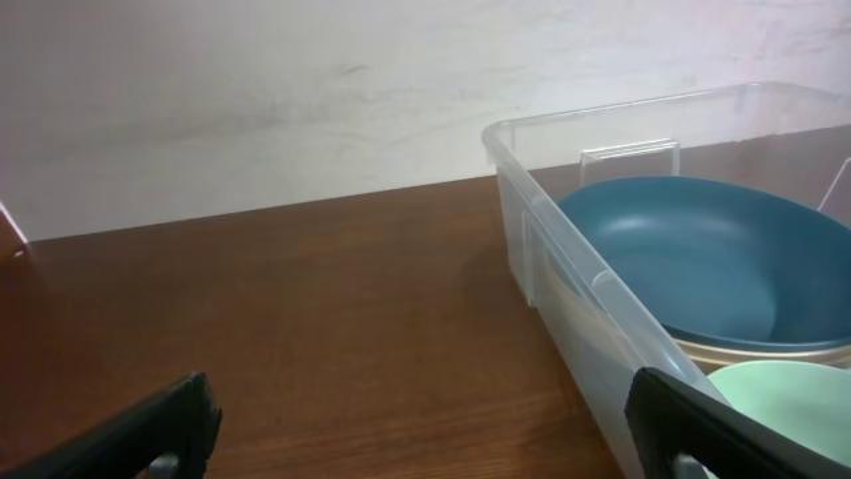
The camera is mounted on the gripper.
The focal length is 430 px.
Is the tool tip closer to the green bowl seen at 790,394 or the blue bowl seen at 728,257? green bowl
